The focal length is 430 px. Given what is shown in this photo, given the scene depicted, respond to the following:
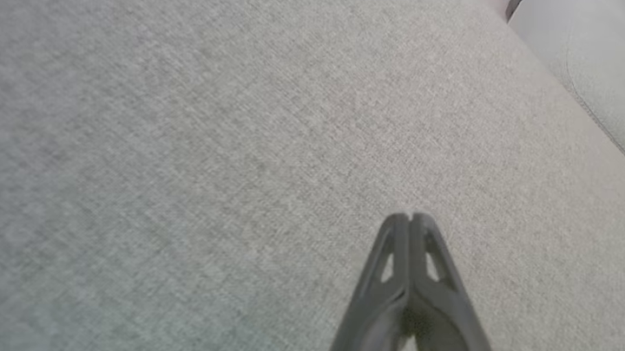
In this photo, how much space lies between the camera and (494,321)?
15.2cm

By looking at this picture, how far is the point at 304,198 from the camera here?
0.142 m

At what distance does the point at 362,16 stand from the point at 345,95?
0.058m

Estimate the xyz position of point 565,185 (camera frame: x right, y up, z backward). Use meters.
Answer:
(0.149, -0.005, -0.228)

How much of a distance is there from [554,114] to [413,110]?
0.156 metres

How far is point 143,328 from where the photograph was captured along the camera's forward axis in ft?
0.360

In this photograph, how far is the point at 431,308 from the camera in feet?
0.231

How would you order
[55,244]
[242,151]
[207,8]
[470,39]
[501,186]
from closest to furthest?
[55,244] < [242,151] < [207,8] < [501,186] < [470,39]

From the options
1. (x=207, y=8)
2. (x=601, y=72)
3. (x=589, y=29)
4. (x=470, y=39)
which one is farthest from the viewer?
(x=589, y=29)

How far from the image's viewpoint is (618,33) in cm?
78.3

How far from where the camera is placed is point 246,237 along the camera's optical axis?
0.423 ft

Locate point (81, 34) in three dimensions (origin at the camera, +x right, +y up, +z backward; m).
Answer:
(-0.065, 0.040, -0.138)

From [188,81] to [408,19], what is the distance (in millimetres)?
139

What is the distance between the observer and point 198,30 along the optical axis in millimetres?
157

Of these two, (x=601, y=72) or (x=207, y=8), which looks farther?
(x=601, y=72)

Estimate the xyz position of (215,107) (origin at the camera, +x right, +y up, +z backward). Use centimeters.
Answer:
(-3.0, 2.1, -14.5)

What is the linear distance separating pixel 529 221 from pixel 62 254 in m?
0.181

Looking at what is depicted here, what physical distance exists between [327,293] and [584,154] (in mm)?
242

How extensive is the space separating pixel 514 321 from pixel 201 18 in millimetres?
164

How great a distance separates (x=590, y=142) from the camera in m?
0.296

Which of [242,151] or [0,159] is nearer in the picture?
[0,159]

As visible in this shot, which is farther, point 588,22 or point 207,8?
point 588,22

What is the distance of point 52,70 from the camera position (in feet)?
0.425
